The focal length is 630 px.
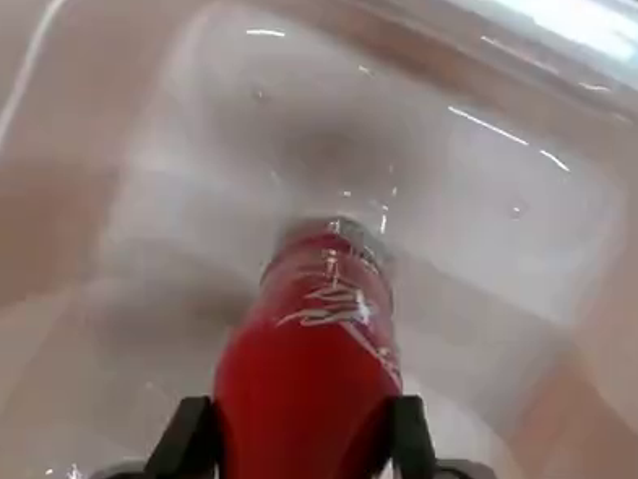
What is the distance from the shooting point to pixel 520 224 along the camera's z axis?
258mm

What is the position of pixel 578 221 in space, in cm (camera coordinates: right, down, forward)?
(10.6, -0.7, 25.4)

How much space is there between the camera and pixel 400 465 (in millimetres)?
117

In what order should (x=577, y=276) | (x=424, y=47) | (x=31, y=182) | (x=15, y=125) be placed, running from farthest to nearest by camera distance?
(x=577, y=276), (x=424, y=47), (x=31, y=182), (x=15, y=125)

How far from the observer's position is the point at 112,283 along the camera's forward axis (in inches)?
11.29

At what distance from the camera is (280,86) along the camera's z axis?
9.91 inches

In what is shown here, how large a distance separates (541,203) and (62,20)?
0.19m

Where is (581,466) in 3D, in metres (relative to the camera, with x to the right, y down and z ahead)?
(0.096, 0.083, 0.230)

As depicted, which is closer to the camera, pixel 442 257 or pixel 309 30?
pixel 309 30

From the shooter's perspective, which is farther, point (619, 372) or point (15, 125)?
point (619, 372)

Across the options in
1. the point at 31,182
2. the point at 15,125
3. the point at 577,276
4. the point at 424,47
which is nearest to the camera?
the point at 15,125

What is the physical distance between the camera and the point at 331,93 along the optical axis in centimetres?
25.0

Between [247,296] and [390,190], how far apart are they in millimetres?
79

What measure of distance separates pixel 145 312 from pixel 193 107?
0.10 meters

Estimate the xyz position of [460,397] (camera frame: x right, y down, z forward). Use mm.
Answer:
(64, 71, 285)

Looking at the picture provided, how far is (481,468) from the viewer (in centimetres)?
11.4

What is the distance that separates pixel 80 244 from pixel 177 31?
101 millimetres

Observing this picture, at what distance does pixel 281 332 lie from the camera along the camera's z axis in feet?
0.54

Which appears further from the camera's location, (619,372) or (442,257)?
(442,257)

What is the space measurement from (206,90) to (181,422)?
0.16m

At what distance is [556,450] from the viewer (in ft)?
0.83

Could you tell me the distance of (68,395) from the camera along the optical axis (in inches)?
11.96

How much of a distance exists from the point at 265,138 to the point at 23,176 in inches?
3.72
